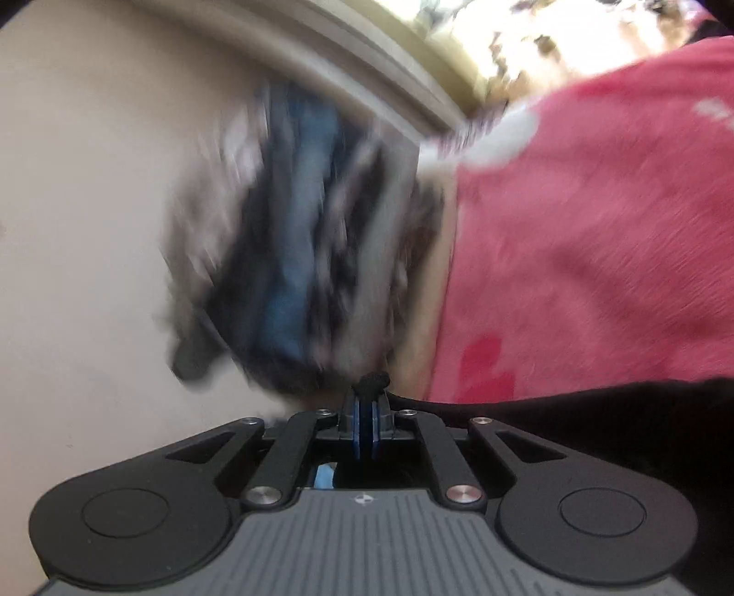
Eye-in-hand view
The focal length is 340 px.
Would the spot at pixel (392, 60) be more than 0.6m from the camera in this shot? Yes
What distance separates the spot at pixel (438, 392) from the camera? Maybe 0.251m.
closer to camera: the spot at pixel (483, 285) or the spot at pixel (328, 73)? The spot at pixel (483, 285), it seems.
